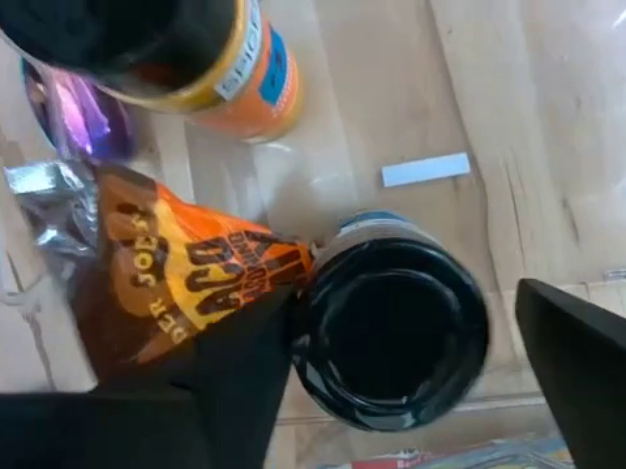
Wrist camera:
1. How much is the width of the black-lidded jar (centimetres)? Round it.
Width-wise, the black-lidded jar comes in at 4 cm.
